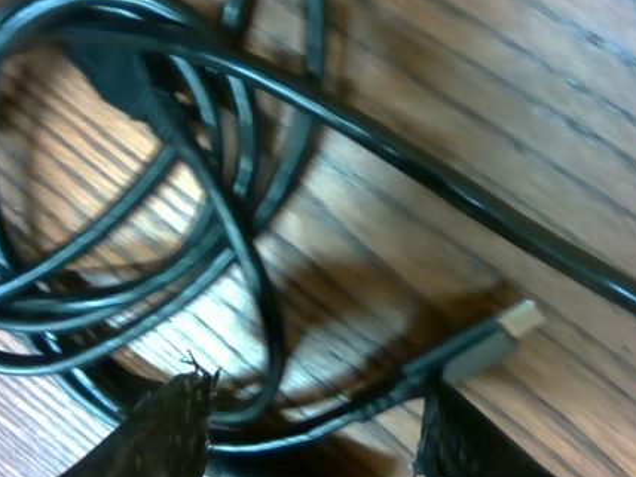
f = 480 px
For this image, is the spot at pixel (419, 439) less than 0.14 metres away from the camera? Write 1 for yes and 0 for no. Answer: 1
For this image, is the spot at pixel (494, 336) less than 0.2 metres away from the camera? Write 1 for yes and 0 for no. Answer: 1
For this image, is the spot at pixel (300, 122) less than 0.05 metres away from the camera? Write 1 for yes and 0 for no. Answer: 0
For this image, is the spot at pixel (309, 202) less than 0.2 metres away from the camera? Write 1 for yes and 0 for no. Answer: 1
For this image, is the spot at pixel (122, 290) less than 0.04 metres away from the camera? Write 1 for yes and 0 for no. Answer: 0
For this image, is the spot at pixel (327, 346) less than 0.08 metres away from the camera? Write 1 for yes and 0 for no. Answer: 0
